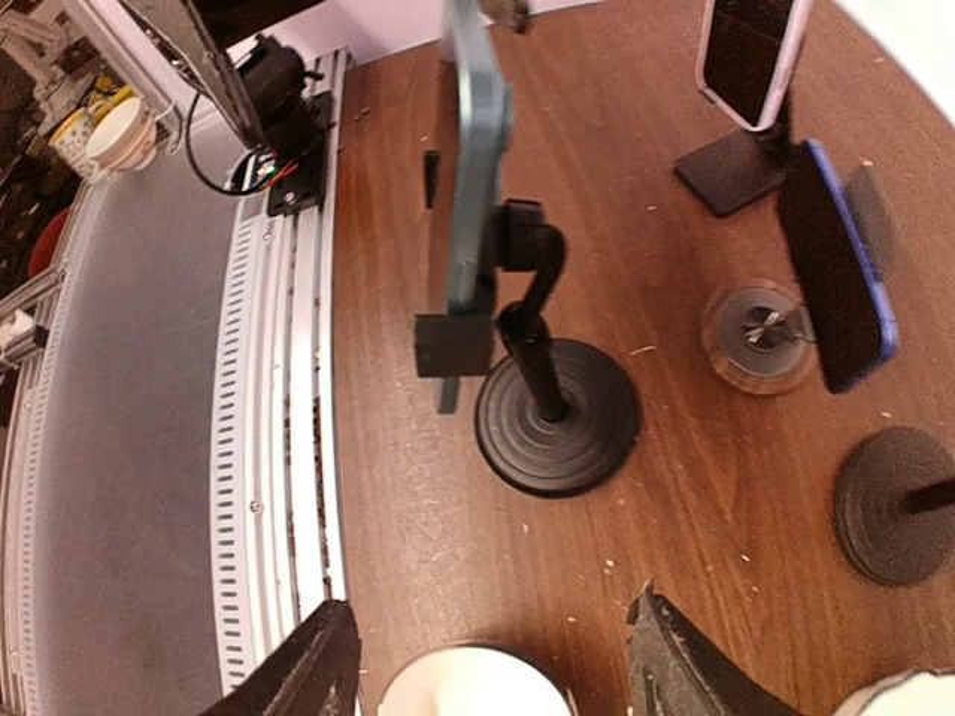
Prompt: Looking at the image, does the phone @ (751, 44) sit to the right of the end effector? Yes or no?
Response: yes

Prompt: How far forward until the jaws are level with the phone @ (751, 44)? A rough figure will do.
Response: 10 in

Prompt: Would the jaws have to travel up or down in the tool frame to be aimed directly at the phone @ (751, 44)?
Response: up

